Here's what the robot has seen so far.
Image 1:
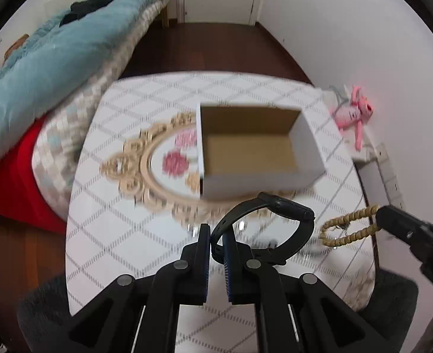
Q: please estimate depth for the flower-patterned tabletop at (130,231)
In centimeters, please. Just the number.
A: 23.4
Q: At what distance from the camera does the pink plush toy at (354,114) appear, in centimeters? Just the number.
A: 63.7
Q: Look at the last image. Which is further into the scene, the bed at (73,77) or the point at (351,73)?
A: point at (351,73)
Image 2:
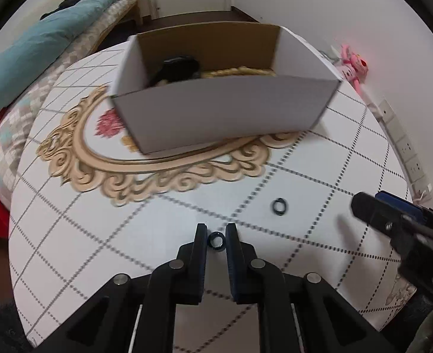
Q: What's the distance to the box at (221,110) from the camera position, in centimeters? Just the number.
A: 12.9
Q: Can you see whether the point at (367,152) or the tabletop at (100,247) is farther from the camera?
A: point at (367,152)
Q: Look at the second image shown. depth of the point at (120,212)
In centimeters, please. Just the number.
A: 13.4
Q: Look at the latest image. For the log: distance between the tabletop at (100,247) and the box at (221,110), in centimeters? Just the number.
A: 14.7
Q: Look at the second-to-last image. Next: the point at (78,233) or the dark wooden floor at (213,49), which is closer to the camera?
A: point at (78,233)
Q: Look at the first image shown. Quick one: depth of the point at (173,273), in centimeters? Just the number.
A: 7.0
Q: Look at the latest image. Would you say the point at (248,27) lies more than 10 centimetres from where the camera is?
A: yes
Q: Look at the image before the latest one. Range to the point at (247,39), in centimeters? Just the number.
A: 143.1
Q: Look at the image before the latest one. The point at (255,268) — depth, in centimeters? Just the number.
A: 7.8
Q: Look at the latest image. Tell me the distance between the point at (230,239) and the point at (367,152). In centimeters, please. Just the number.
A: 20.5
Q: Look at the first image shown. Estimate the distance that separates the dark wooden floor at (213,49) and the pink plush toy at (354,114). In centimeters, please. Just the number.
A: 118.9
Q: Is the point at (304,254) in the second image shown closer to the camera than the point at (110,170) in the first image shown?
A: yes
